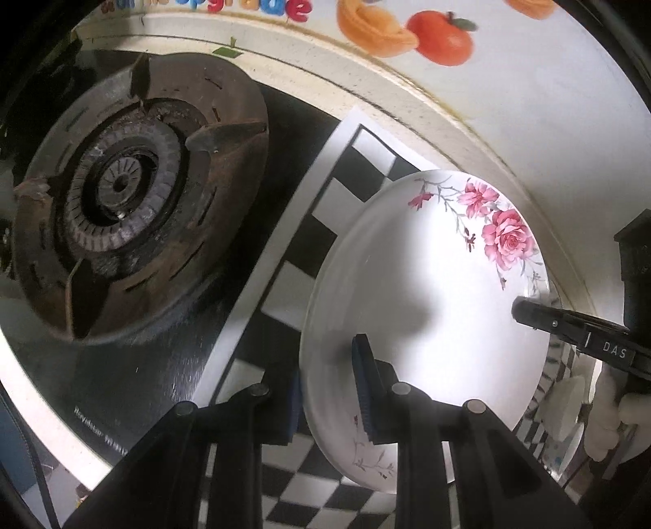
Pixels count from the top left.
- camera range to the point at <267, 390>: 7.5 cm
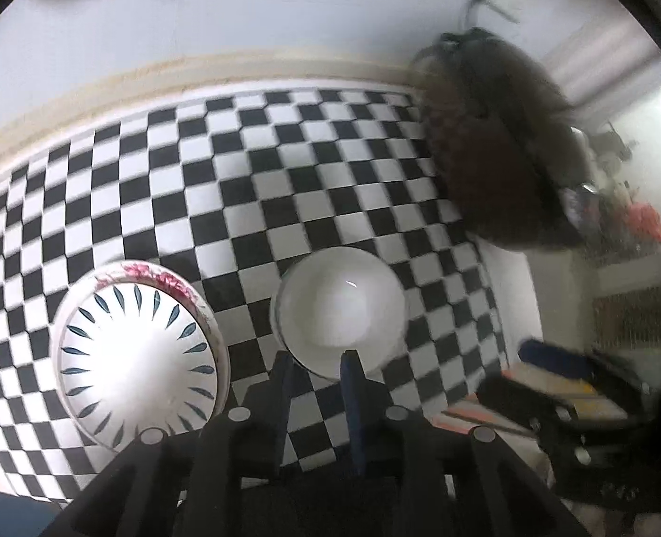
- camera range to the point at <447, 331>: 38.2 cm
